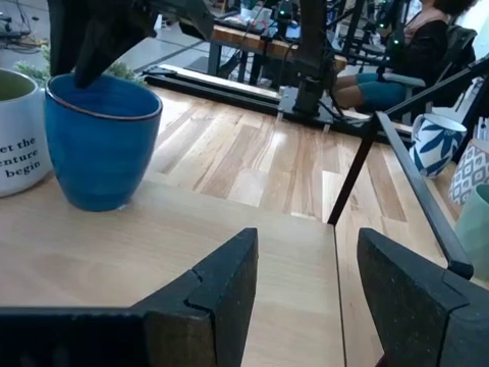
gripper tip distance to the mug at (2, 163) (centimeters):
29.5
